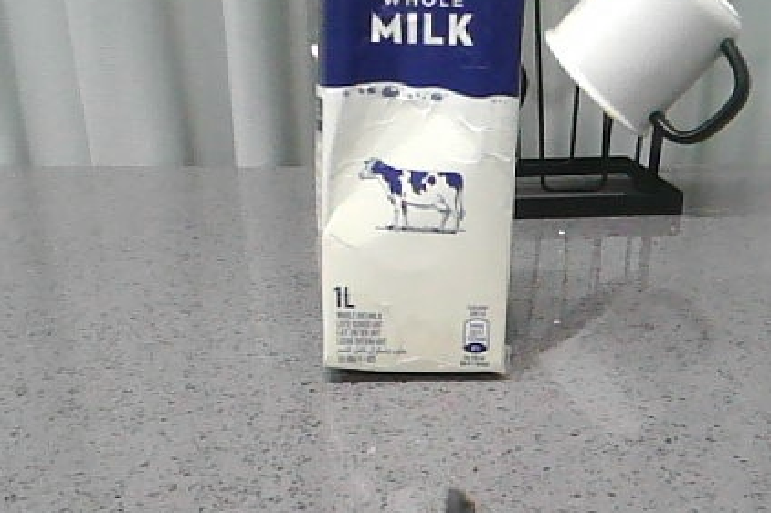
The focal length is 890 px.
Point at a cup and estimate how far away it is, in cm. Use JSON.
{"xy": [642, 37], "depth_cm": 52.6}
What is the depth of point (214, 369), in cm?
37.5
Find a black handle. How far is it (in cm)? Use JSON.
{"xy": [722, 117], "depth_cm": 54.7}
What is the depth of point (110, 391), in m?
0.355
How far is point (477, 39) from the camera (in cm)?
31.1
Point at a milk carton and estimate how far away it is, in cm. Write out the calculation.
Pixel: (419, 46)
Edge pixels: (316, 168), (511, 174)
Span in the image = √((511 - 316)² + (174 - 168)²) = 195 px
True span ≈ 7.2 cm
Depth = focal length · true span / span in the image = 890 · 7.2 / 195 = 32.9 cm
